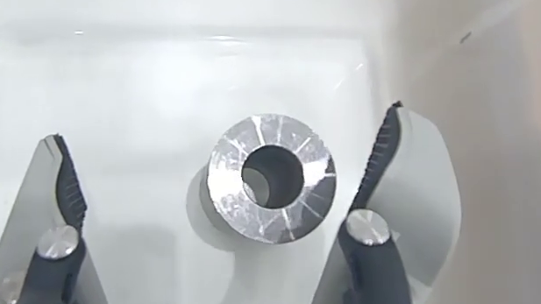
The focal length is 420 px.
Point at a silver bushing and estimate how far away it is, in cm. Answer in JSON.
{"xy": [296, 209], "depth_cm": 11.9}
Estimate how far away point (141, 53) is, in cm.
17.8
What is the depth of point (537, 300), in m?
0.107
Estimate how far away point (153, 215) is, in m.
0.165
